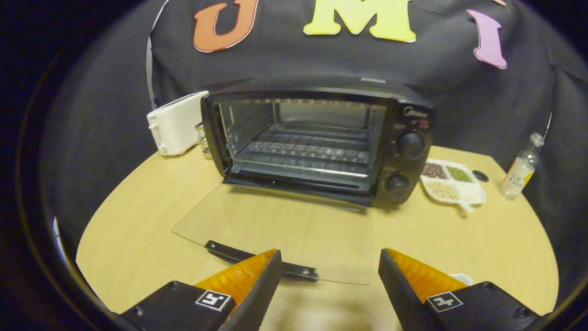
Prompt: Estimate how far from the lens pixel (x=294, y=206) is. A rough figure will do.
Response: ~33cm

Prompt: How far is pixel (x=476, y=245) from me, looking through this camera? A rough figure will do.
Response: ~19cm

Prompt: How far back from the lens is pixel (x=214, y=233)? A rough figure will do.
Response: ~28cm

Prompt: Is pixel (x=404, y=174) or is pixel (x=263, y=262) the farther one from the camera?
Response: pixel (x=404, y=174)

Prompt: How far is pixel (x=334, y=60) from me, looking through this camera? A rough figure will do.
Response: ~53cm

